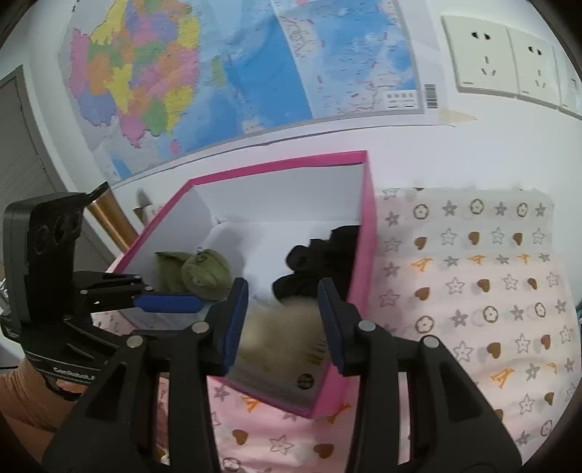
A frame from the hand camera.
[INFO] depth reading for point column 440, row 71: 0.142 m
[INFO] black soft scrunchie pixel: column 320, row 255
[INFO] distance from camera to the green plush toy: 0.244 m
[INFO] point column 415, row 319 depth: 0.181 m
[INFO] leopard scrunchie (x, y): not in frame
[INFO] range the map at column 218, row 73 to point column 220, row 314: 0.294 m
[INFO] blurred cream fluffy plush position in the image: column 280, row 320
